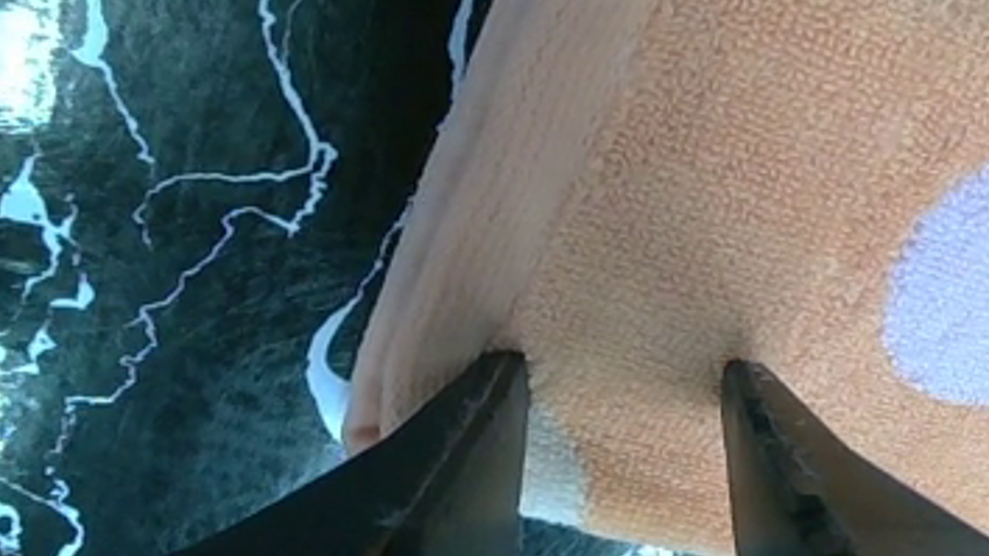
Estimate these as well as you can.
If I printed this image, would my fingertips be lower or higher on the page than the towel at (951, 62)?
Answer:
lower
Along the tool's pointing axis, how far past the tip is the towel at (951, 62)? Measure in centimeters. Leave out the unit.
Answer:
2.2
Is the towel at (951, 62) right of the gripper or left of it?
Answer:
right
